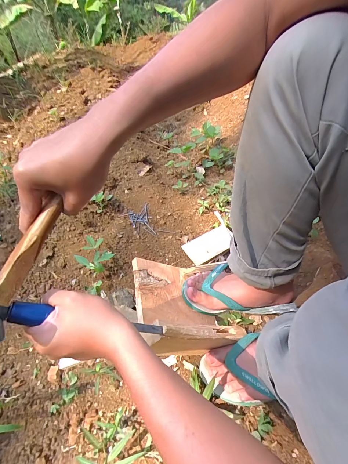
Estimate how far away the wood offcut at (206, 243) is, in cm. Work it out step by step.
Endpoints: (188, 257), (232, 234)
Physical size ≈ 13.9 cm
Apparent size = √((232 - 188)² + (257 - 234)²) = 50 px
Focal length ≈ 240 px
Distance = focal length × physical size / apparent size = 240 × 13.9 / 50 = 66.7 cm
